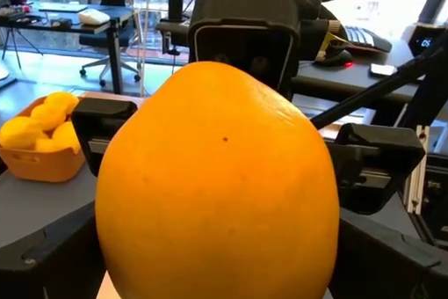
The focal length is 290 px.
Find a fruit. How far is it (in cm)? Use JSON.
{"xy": [217, 207], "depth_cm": 6.4}
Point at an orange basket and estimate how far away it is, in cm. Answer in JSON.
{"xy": [52, 167], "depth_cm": 48.4}
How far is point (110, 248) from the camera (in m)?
0.08
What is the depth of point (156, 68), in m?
3.24
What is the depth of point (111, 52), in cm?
211.6
